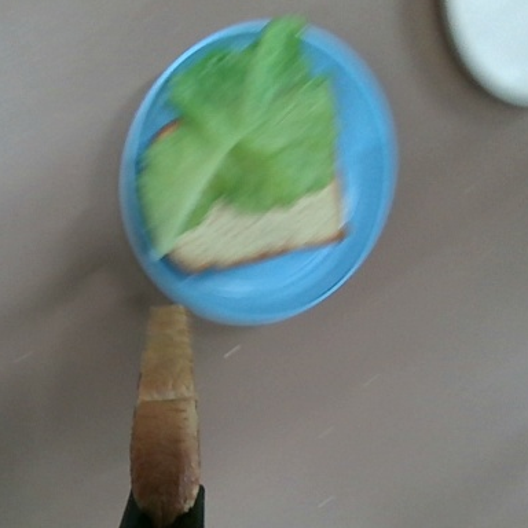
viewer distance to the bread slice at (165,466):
14 centimetres
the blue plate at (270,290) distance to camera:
40 centimetres
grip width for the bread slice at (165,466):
2 centimetres
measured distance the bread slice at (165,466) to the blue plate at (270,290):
28 centimetres
